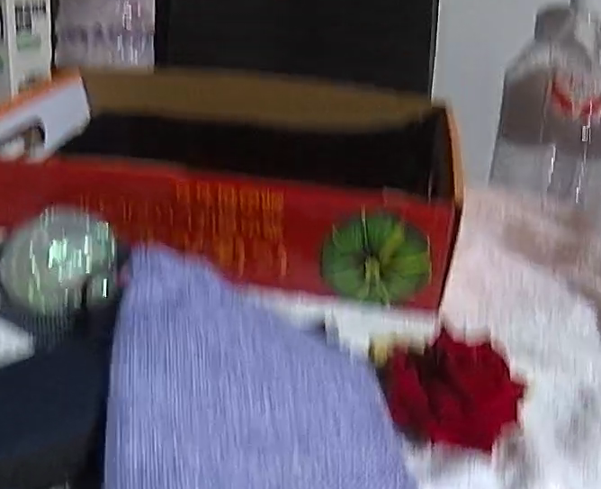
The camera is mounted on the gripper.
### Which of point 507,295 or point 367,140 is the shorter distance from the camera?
Point 507,295

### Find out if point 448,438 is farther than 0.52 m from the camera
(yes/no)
No

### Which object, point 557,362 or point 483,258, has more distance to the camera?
Point 483,258

